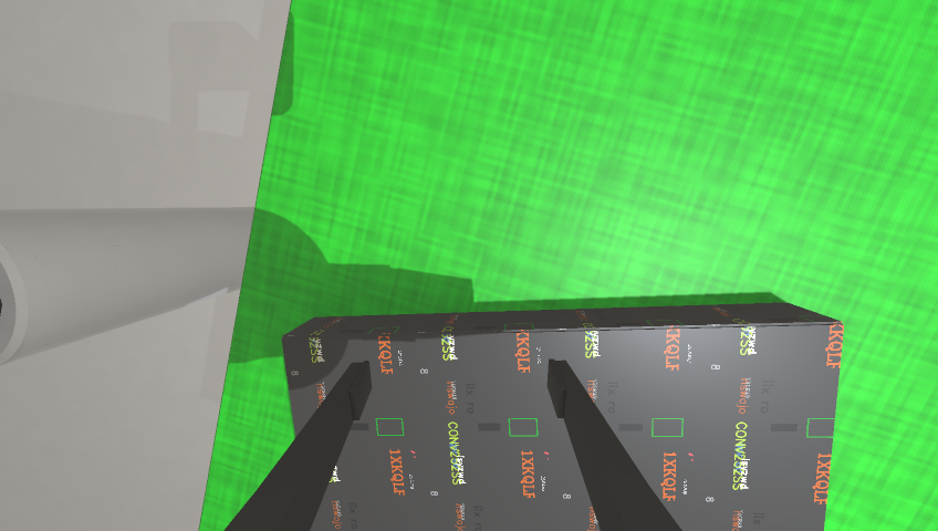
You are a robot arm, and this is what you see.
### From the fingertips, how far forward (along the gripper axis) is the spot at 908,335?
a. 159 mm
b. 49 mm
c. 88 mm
b. 49 mm

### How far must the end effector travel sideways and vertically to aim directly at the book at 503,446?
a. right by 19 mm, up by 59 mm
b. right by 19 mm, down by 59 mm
b. right by 19 mm, down by 59 mm

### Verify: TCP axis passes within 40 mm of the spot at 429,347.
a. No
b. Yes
b. Yes

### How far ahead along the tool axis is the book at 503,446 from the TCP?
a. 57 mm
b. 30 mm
b. 30 mm

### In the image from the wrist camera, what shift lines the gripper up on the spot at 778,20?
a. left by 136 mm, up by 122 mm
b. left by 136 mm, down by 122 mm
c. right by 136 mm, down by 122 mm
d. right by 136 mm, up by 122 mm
d. right by 136 mm, up by 122 mm

